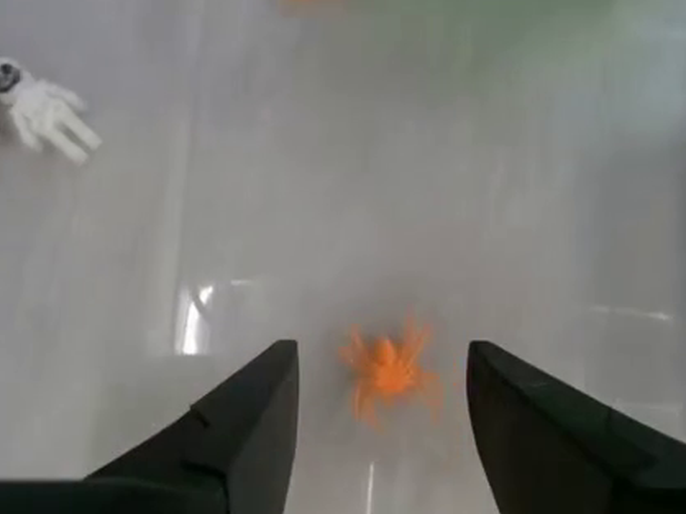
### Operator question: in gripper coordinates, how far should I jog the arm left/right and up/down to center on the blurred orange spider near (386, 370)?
right by 0.002 metres, down by 0.025 metres

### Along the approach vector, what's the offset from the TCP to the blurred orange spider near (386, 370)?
around 0.044 metres

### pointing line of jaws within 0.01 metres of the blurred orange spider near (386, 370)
nope

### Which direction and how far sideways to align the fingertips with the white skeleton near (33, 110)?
left by 0.097 metres

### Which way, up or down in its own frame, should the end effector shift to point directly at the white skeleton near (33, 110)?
up

